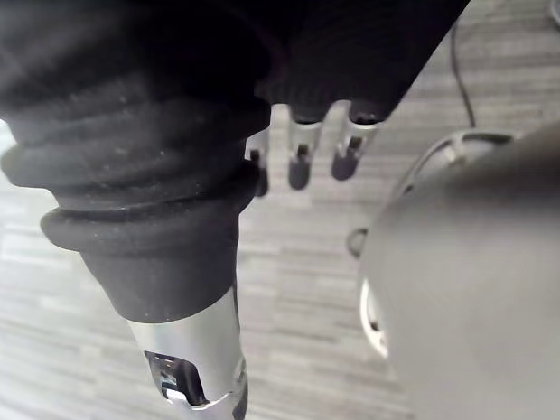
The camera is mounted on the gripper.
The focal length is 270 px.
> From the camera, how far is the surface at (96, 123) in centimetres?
The depth of the surface at (96, 123) is 4.9 centimetres.
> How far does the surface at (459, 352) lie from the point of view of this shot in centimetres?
The camera sees the surface at (459, 352) at a depth of 6.5 centimetres.
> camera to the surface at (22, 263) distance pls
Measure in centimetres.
The z-distance from the camera to the surface at (22, 263) is 75.3 centimetres.
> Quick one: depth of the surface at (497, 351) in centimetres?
The z-distance from the camera to the surface at (497, 351) is 5.7 centimetres.
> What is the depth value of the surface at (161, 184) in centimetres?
The surface at (161, 184) is at a depth of 5.6 centimetres.
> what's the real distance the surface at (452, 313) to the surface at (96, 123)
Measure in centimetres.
The surface at (96, 123) lies at a distance from the surface at (452, 313) of about 9.1 centimetres.
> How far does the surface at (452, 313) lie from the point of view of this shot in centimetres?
The image puts the surface at (452, 313) at a depth of 6.9 centimetres.
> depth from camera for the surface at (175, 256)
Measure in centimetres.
From where the picture was taken, the surface at (175, 256) is about 6.5 centimetres away.
